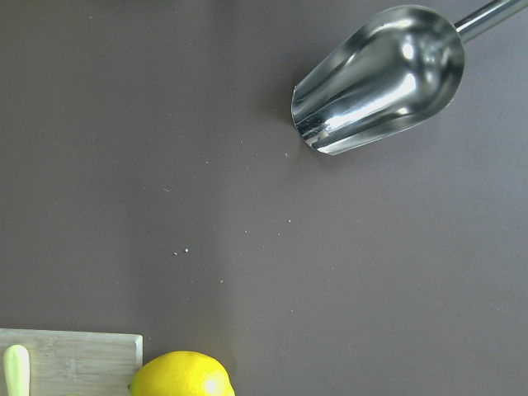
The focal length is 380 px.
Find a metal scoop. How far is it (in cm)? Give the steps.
Location: (380, 78)
Edge pixels: (373, 19), (445, 105)
Apparent size = √((445 - 373)² + (105 - 19)²) = 112 px
Real size ≈ 9.5 cm
Distance = focal length · real size / apparent size = 380 · 9.5 / 112 = 32.2 cm
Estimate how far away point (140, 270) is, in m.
0.37
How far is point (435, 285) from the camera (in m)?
0.36
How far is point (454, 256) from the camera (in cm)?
36.3
